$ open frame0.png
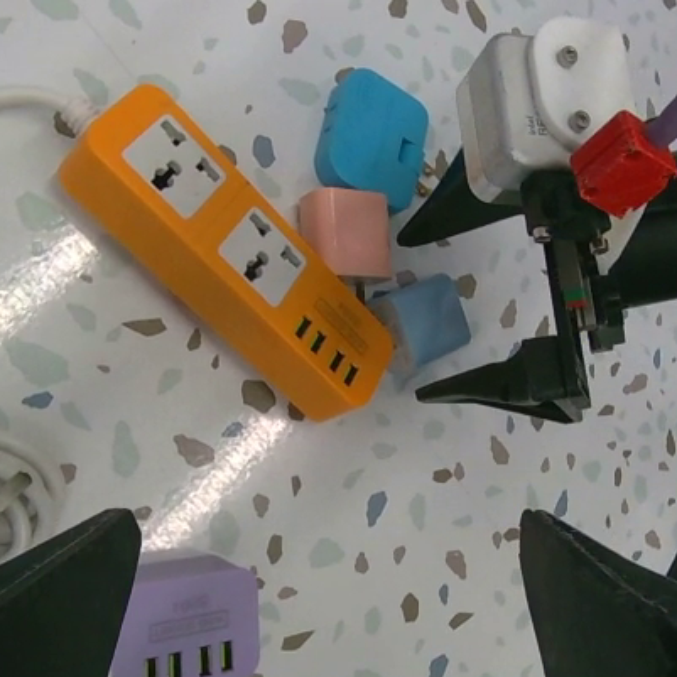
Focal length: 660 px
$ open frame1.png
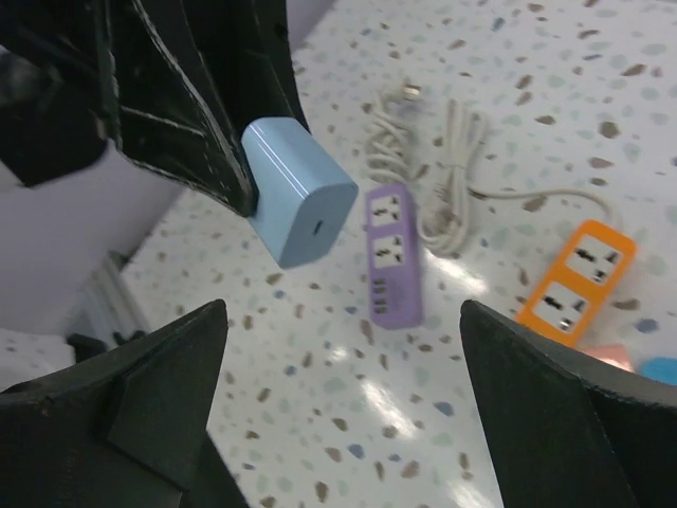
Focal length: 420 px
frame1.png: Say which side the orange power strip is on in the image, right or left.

right

